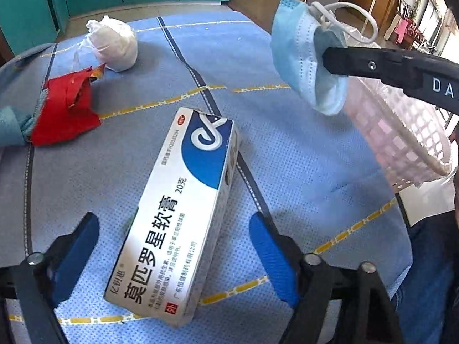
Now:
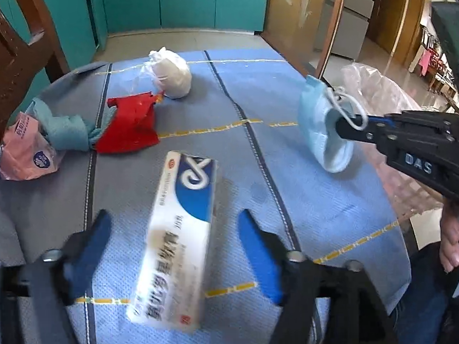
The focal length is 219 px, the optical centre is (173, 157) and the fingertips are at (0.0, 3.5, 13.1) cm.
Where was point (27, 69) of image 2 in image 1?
out of view
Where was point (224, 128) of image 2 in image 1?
[178, 98]
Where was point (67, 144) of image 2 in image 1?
out of view
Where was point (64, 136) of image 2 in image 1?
out of view
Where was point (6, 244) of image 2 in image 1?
out of view
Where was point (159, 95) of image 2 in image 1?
[97, 69]
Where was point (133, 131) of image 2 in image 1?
[67, 114]
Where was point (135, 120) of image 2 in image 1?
[67, 102]
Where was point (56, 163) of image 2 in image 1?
out of view
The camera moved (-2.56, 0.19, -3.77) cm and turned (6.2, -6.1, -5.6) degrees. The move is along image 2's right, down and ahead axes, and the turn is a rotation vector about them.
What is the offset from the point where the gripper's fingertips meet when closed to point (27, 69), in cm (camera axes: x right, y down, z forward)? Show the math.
Match in image 1: out of view, so can't triangulate
Depth by eye ≈ 20.6 cm
Right of the camera ≈ -17.6 cm
Down from the camera ≈ -10.6 cm
Offset = (right, down, depth) − fingertips = (-17.6, -10.6, 20.6) − (0.0, 3.5, 13.1) = (-17.6, -14.1, 7.5) cm
Between the fingers? no
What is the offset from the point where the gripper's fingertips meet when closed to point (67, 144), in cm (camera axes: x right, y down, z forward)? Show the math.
Match in image 1: out of view, so can't triangulate
Depth by eye ≈ 19.4 cm
Right of the camera ≈ -10.2 cm
Down from the camera ≈ -1.3 cm
Offset = (right, down, depth) − fingertips = (-10.2, -1.3, 19.4) − (0.0, 3.5, 13.1) = (-10.2, -4.8, 6.3) cm
Between the fingers? no
